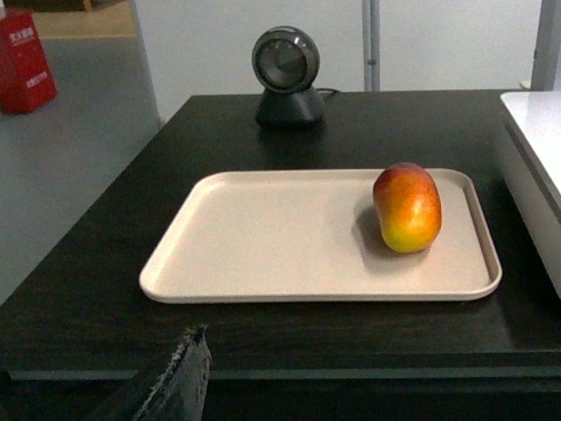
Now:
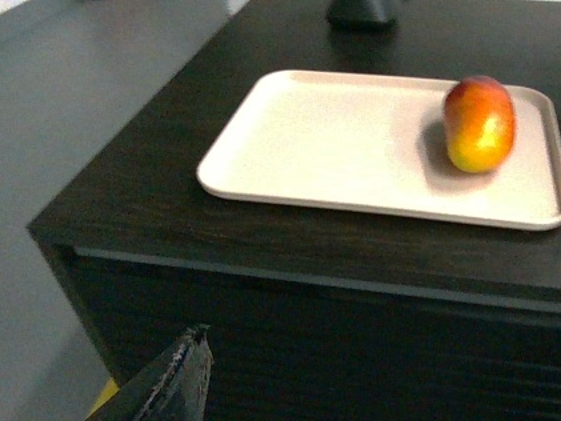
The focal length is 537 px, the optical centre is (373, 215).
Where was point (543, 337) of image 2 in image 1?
[491, 403]
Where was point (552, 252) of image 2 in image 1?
[488, 319]
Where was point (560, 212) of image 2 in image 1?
[490, 280]
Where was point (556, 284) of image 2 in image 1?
[496, 349]
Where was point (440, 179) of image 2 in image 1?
[377, 261]
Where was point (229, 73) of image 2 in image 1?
[165, 181]
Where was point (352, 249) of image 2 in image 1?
[299, 339]
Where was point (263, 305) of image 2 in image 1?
[214, 407]
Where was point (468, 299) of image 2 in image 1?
[416, 374]
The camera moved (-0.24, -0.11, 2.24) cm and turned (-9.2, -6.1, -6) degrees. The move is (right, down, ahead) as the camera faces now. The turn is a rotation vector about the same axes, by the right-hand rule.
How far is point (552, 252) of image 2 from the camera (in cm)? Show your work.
Match in image 1: (488, 319)
Lens distortion: small
With the camera's turn undone = (488, 319) rotated by (9.2, 6.1, 6) degrees = (539, 248)
Disparity in x = 539 - 552 = -13 px
Pixels from centre = 539 - 373 = 166 px
Depth = (focal length * move right - pixels from centre * move ahead) / disparity = (537 * (-0.24) - 166 * 2.24) / (-13) = (-128.88 - 371.84) / (-13) = -500.72 / (-13) = 38.5 cm
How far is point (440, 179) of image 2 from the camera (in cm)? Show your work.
Match in image 1: (377, 261)
Lens distortion: small
With the camera's turn undone = (377, 261) rotated by (9.2, 6.1, 6) degrees = (434, 178)
Disparity in x = 434 - 440 = -6 px, too small to triangulate
Depth ≈ 45.3 cm
